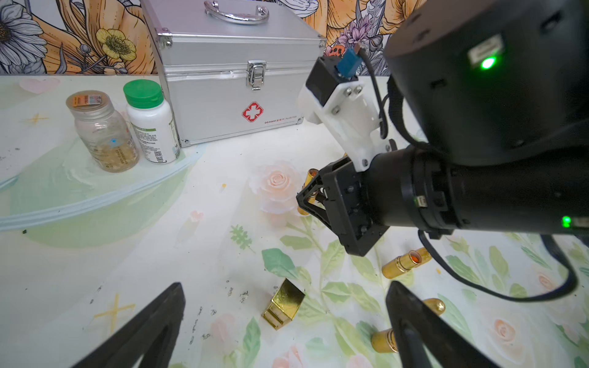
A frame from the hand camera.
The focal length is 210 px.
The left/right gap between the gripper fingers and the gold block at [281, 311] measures 0.6 cm left.
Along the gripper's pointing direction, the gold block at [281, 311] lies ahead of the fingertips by 4.7 cm.
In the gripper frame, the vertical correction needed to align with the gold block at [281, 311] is 8.6 cm down.
